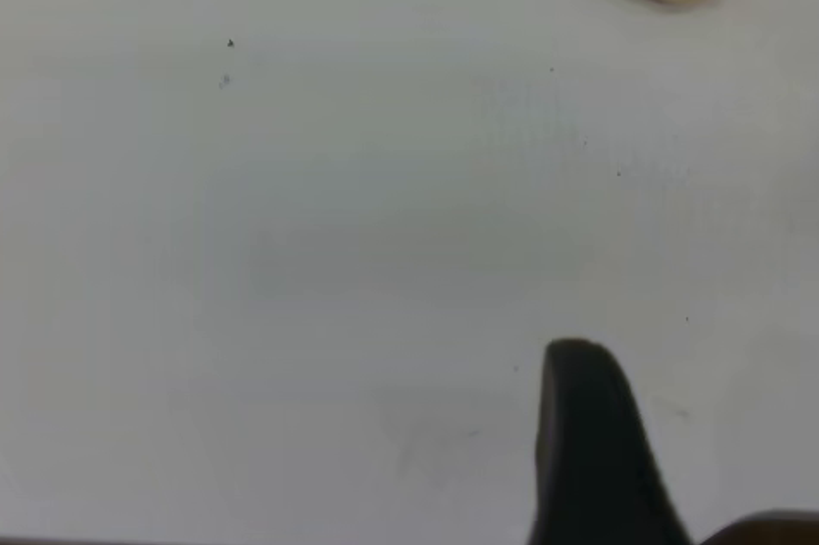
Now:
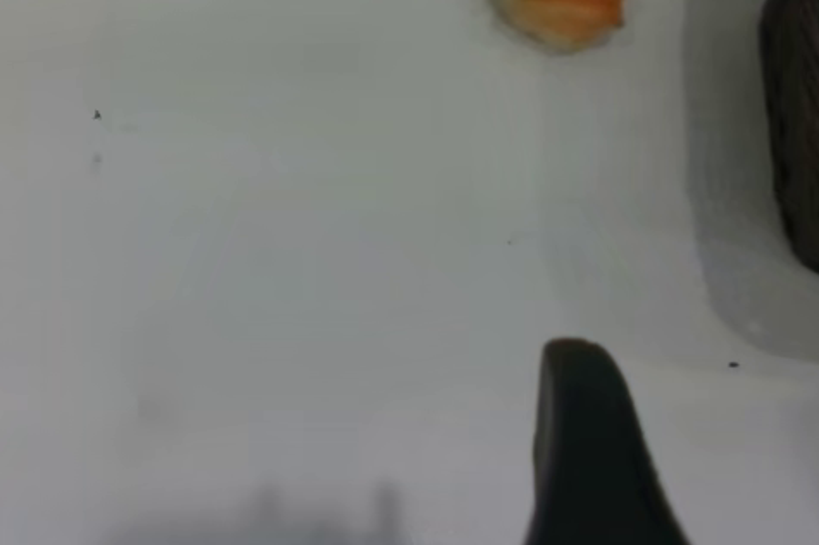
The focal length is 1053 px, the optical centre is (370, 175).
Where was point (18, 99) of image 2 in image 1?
[162, 27]
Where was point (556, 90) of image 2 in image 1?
[667, 43]
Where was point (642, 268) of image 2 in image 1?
[753, 206]
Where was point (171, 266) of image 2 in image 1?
[292, 176]
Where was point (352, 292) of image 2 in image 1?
[464, 210]
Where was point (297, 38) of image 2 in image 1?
out of view
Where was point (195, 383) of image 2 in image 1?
[309, 281]
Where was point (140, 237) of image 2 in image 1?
[265, 149]
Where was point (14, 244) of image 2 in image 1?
[149, 148]
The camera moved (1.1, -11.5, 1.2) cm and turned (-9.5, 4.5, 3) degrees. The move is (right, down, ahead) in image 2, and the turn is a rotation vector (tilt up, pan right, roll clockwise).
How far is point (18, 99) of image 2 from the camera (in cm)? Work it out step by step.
In image 1: (162, 27)
Lens distortion: small
Without the rotation = (162, 27) rotated by (9.5, -4.5, -3) degrees = (52, -148)
Parallax in y = -148 - 99 = -247 px
Pixels from centre = -148 - 175 = -323 px
Depth = (focal length · move down - pixels from centre · move ahead) / parallax = (1053 · (-11.5) - (-323) · 1.2) / (-247) = (-12109.5 - (-387.6)) / (-247) = -11721.9 / (-247) = 47.5 cm
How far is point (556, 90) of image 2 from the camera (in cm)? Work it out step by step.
In image 1: (667, 43)
Lens distortion: small
Without the rotation = (667, 43) rotated by (9.5, -4.5, -3) degrees = (576, -149)
Parallax in y = -149 - 90 = -239 px
Pixels from centre = -149 - 175 = -324 px
Depth = (focal length · move down - pixels from centre · move ahead) / parallax = (1053 · (-11.5) - (-324) · 1.2) / (-239) = (-12109.5 - (-388.8)) / (-239) = -11720.7 / (-239) = 49.0 cm
